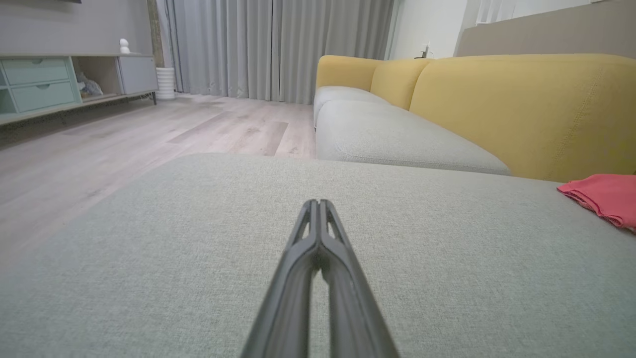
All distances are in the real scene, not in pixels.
The distance separating the spot at (x=250, y=63) and the spot at (x=137, y=73) is roughly 5.0 ft.
The distance separating the spot at (x=499, y=112) and the spot at (x=193, y=344) is roughly 3.5 ft.
Measured from the camera, the spot at (x=259, y=247) is 0.8 ft away.
Depth-wise, of the spot at (x=193, y=344) and the spot at (x=93, y=108), the nearer is the spot at (x=193, y=344).
From the camera's viewpoint, the closer of the spot at (x=499, y=112) and the spot at (x=250, y=63) is the spot at (x=499, y=112).
From the look of it, the spot at (x=137, y=73) is 7.4 ft from the camera.
The spot at (x=79, y=70) appears at a camera distance of 6.4 ft.
